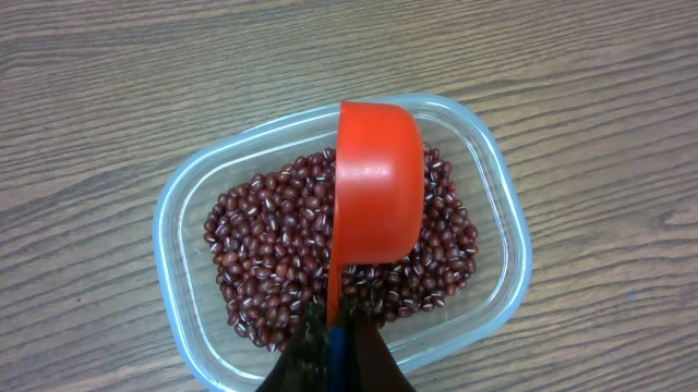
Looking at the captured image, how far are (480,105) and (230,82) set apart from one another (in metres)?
0.168

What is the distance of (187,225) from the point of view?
0.157m

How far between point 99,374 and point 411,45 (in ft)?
0.931

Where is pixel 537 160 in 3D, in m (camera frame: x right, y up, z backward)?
(0.129, 0.023, -0.239)

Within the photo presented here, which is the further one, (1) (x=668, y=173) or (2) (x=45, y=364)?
(1) (x=668, y=173)

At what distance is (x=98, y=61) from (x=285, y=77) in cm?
12.2

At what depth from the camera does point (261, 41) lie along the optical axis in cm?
23.8

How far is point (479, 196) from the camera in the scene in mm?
173

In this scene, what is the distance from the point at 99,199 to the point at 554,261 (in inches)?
11.50

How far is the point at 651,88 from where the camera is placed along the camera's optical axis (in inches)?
9.90

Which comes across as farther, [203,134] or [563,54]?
[563,54]

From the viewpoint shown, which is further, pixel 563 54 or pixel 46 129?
pixel 563 54

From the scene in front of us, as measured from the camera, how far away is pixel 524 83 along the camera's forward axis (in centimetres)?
24.6

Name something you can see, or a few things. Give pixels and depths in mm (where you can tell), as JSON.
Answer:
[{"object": "red scoop", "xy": [377, 185]}, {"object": "clear rounded-rectangular tub", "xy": [175, 206]}, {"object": "beans", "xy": [273, 261], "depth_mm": 168}]

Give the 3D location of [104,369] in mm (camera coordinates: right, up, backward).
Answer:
(-141, -103, -205)

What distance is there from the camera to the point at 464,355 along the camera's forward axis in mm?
219

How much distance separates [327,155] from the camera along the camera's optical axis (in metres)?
0.178

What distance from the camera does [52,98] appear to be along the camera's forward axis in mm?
224
